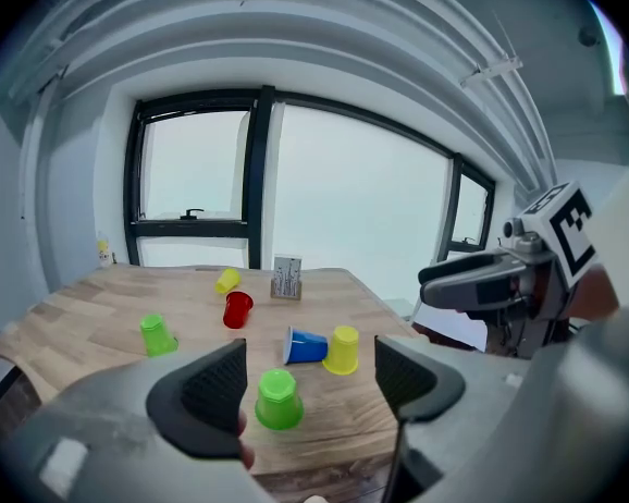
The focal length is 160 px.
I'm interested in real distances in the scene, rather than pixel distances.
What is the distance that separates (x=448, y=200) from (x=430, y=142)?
0.552 meters

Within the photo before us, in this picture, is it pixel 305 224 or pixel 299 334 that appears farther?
pixel 305 224

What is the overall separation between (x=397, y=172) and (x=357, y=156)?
358 millimetres

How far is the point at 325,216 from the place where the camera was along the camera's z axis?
3.631ft

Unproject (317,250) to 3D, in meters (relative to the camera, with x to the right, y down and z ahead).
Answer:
(0.020, -0.004, 1.157)

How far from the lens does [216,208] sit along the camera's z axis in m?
0.953

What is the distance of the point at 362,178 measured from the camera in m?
1.091

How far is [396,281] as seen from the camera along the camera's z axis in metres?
1.391

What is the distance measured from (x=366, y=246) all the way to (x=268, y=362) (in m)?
1.096

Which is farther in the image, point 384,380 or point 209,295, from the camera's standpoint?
point 209,295

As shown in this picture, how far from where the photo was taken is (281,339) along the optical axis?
349 millimetres

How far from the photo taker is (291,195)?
102.7 cm

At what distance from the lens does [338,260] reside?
1.212 m

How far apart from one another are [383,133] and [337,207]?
68.0 centimetres

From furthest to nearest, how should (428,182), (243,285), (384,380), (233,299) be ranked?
1. (428,182)
2. (243,285)
3. (233,299)
4. (384,380)

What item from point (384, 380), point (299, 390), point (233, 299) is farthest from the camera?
point (233, 299)

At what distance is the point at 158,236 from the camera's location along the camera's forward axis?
0.851 m

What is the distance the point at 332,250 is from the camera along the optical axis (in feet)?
3.873

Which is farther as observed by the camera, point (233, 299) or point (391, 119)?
point (391, 119)

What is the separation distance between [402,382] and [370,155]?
130.3cm

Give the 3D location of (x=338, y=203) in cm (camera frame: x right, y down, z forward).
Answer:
(16.9, -33.4, 110.2)

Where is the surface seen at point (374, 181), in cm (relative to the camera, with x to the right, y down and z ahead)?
(44.1, -51.2, 111.4)

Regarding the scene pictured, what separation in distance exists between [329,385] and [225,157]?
3.926ft
